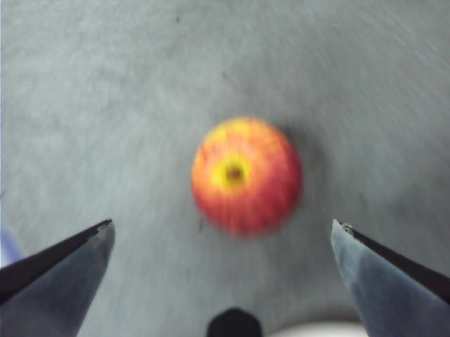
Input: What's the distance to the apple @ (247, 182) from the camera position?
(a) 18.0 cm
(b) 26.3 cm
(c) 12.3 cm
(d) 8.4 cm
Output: a
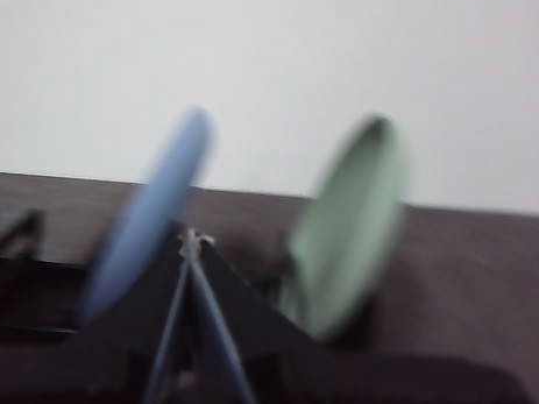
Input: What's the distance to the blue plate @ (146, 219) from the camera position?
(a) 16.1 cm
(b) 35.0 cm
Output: b
